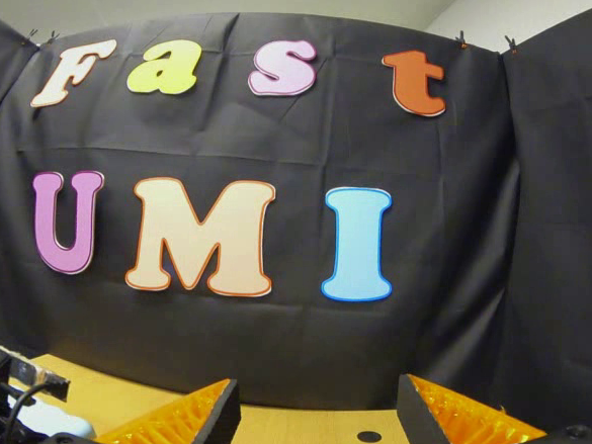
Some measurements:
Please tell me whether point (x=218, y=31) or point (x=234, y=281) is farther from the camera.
Point (x=218, y=31)
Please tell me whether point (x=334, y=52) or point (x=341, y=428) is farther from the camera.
Point (x=334, y=52)
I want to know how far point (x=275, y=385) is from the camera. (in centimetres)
~74.4 cm
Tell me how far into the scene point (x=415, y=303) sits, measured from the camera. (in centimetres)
~76.9 cm
